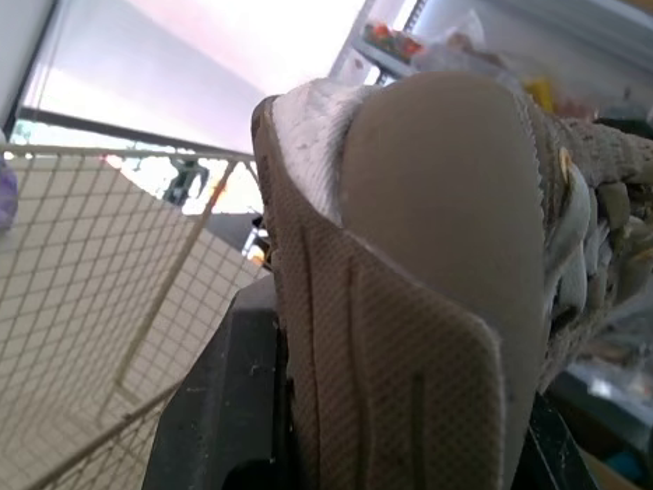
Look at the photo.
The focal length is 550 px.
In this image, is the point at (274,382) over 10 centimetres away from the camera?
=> no
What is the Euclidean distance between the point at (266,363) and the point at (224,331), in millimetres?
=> 10 millimetres
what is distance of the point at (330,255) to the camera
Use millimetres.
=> 58 millimetres
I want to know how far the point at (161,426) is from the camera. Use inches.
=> 2.5 inches
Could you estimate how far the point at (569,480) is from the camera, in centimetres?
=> 6.3 centimetres
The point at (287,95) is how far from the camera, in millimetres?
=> 74 millimetres
